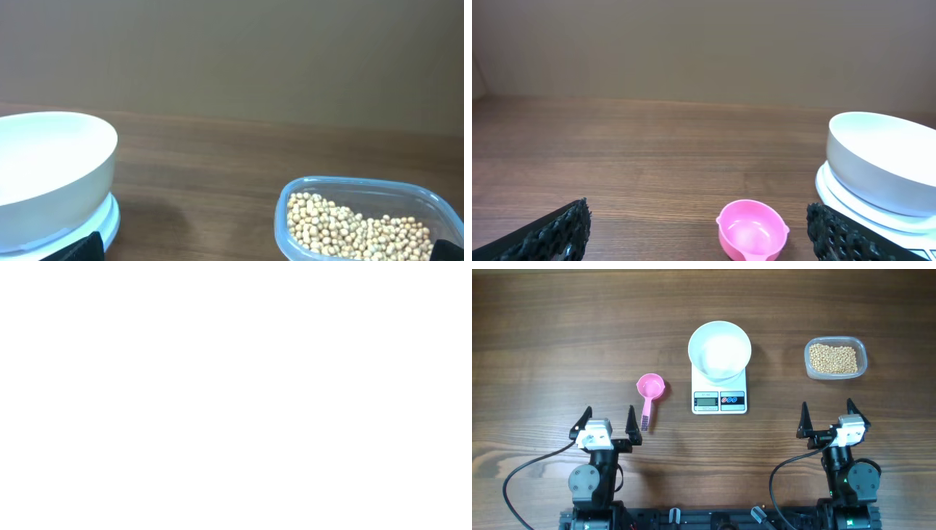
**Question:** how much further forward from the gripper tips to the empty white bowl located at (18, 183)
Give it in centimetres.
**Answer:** approximately 22.4 cm

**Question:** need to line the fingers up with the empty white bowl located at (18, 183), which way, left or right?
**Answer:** left

